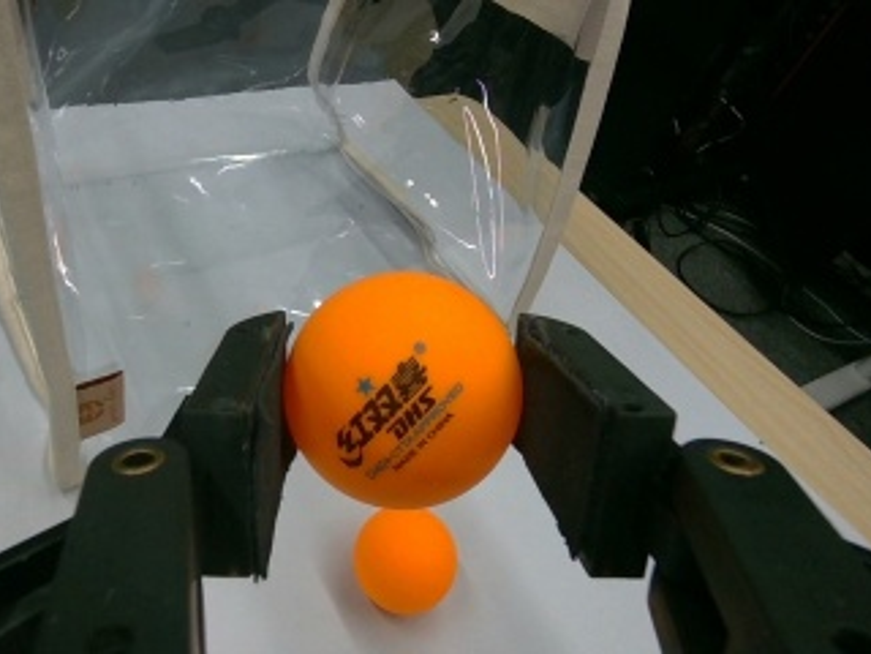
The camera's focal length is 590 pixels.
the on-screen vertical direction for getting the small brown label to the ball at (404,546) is down
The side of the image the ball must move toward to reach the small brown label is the left.
